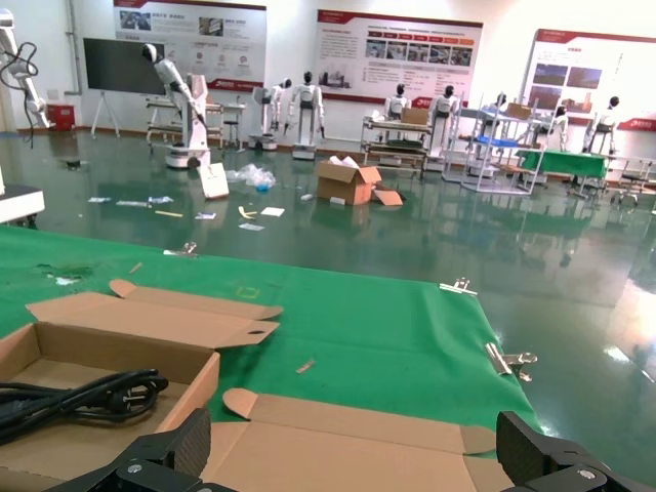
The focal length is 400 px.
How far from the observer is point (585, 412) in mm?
1635

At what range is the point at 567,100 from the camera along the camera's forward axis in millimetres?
6193

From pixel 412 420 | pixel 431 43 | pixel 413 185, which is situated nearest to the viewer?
pixel 412 420

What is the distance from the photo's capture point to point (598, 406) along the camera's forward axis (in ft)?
5.527

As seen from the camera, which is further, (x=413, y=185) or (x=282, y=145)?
(x=282, y=145)

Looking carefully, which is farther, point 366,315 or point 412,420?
point 366,315

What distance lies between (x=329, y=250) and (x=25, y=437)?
2791 millimetres

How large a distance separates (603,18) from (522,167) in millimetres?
2434

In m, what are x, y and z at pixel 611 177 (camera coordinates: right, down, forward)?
(4.537, -1.145, 6.410)

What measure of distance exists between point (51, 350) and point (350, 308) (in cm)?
44.7

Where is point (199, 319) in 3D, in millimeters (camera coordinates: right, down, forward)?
(-200, 108, 612)

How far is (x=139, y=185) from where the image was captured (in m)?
4.505

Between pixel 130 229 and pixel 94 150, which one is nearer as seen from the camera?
pixel 130 229

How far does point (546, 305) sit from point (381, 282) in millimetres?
2188

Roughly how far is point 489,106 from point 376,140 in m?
1.871

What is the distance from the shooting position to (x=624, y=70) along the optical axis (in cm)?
595.5

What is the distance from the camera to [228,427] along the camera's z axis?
42.6 centimetres

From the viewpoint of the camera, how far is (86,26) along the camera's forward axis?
254.75 inches

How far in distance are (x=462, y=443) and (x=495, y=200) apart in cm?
549.1

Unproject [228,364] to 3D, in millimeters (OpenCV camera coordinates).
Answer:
(-137, 155, 536)

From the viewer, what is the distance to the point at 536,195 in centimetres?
603.6

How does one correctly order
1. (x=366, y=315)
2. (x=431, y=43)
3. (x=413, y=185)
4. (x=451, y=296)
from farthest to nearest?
(x=431, y=43) > (x=413, y=185) > (x=451, y=296) > (x=366, y=315)

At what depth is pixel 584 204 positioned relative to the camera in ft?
18.736
